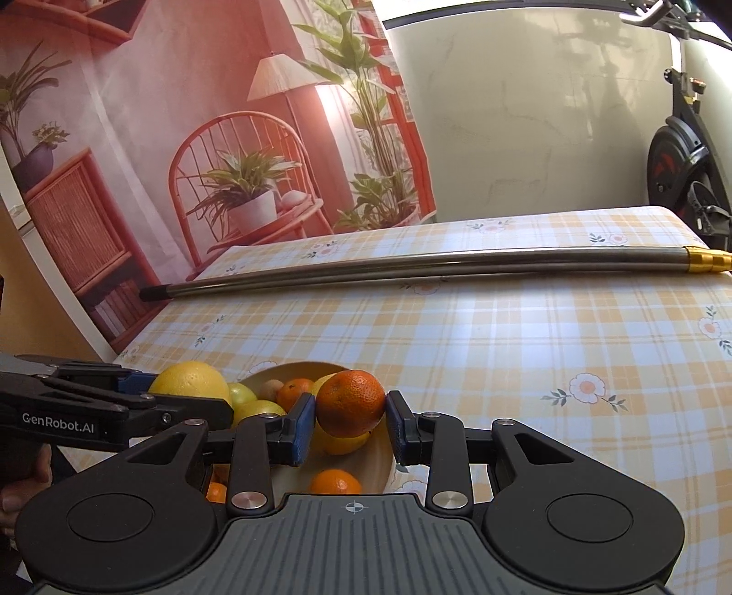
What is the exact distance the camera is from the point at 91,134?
0.537 meters

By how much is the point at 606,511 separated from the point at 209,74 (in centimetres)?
100.2

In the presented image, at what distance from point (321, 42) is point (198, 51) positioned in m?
0.393

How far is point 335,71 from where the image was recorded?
0.865 metres

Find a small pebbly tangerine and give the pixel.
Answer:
[351,403]

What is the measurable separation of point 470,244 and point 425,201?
35.47 inches

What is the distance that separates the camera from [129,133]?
601 millimetres

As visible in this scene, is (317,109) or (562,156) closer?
(317,109)

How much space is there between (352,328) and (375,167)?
882 millimetres

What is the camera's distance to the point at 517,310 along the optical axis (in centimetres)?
30.8

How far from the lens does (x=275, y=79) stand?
0.771 m

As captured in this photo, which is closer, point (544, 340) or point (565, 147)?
point (544, 340)

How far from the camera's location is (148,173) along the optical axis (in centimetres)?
67.0

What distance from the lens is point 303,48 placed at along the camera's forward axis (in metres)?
0.775

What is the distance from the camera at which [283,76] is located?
2.556 ft

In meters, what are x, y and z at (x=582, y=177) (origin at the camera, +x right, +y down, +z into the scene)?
(0.963, -0.595, 1.087)

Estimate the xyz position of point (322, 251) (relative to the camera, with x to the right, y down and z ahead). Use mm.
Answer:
(-47, -118, 573)

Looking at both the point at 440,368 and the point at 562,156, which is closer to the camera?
the point at 440,368
